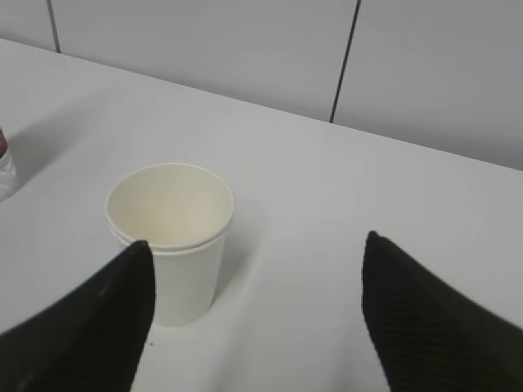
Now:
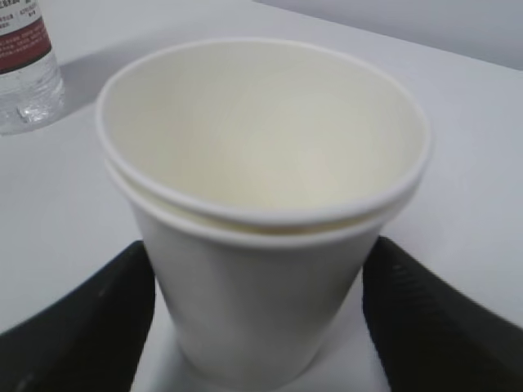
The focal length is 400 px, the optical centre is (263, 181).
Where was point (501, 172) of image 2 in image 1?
[305, 198]
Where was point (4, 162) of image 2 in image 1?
out of view
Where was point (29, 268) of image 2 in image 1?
[41, 297]
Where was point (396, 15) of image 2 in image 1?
[244, 91]
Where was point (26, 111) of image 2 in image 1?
out of view
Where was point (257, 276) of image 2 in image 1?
[189, 267]
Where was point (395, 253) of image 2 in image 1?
on the gripper
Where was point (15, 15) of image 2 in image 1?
out of view
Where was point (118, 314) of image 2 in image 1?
on the gripper
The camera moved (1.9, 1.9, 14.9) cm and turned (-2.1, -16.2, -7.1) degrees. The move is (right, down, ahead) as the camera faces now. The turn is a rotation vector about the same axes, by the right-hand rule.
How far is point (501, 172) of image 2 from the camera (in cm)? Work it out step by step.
Same point in image 1: (305, 198)
Lens distortion: small
With the camera's turn undone = (305, 198) rotated by (2.1, 16.2, 7.1) degrees = (424, 197)
Shift in x = 424 − 501 = -77 px
Pixels from centre = 424 − 263 = 161 px
Depth = (focal length × move right − pixels from centre × move ahead) ÷ shift = (400 × 1.9 − 161 × 14.9) ÷ (-77) = (760 − 2398.9) ÷ (-77) = -1638.9 ÷ (-77) = 21.3 cm
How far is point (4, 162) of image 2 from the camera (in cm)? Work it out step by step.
Same point in image 1: out of view, so can't triangulate
Estimated depth ≈ 21.9 cm
